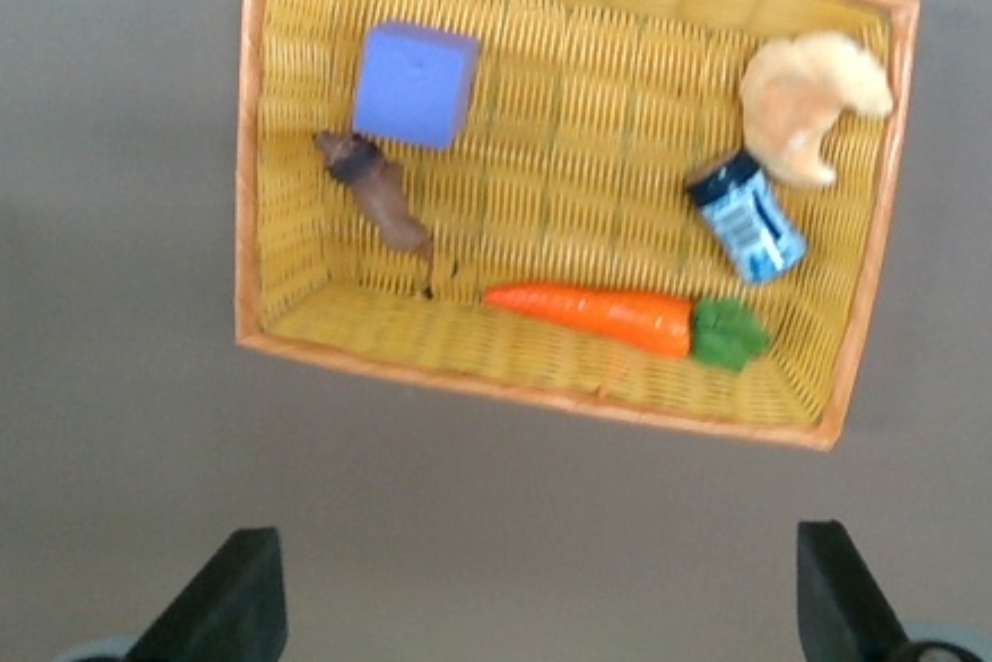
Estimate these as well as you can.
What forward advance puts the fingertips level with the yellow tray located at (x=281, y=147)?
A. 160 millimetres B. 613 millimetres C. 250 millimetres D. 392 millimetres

D. 392 millimetres

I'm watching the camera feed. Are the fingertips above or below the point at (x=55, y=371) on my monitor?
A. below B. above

A. below

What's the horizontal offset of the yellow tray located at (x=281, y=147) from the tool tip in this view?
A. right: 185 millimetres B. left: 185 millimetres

B. left: 185 millimetres

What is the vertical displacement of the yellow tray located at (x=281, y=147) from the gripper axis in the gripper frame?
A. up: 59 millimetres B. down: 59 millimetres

A. up: 59 millimetres

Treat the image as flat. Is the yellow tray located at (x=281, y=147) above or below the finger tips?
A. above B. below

A. above

